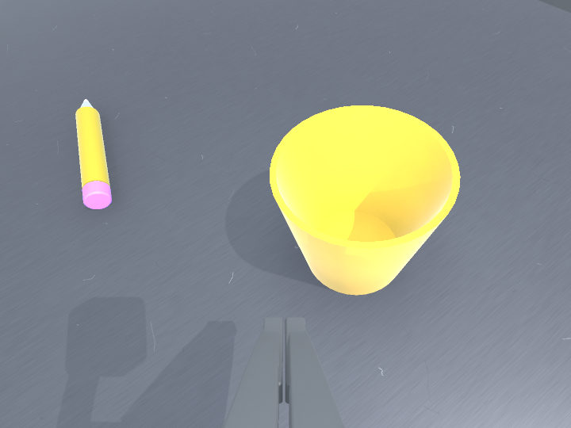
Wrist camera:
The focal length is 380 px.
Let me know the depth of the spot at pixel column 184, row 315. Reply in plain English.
I'd estimate 8.8 inches.
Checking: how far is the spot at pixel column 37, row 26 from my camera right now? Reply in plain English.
I'd say 17.1 inches.
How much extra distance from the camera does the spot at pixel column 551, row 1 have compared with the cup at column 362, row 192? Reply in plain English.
by 11.8 inches
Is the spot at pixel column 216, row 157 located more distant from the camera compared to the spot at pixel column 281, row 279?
yes
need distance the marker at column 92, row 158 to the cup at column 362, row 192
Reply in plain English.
Straight line: 7.7 inches.
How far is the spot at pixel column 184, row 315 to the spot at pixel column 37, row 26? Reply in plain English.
About 16.1 inches apart.
